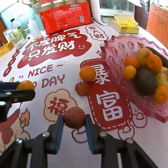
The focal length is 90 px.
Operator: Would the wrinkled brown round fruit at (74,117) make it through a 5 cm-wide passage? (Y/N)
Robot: Y
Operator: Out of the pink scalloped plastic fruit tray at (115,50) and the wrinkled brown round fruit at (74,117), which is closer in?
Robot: wrinkled brown round fruit
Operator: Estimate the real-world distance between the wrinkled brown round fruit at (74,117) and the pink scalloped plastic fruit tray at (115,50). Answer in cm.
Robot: 20.8
